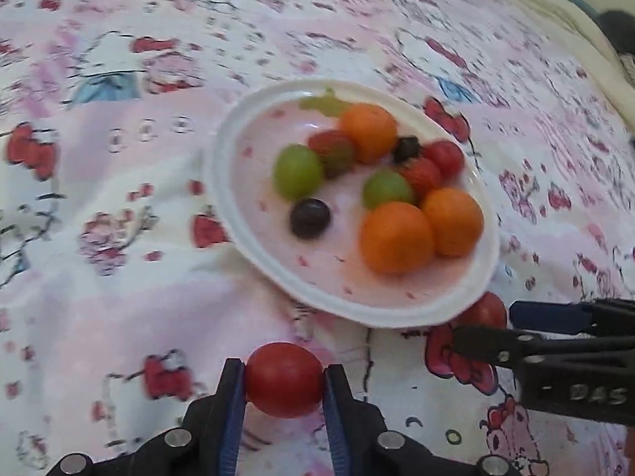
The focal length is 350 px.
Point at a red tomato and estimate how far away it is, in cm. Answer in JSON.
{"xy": [285, 385], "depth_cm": 12.1}
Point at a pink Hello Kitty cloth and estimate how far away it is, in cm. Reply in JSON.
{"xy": [45, 287], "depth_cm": 14.4}
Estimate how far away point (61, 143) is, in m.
0.180
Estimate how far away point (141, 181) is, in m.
0.191
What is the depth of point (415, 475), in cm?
6.4
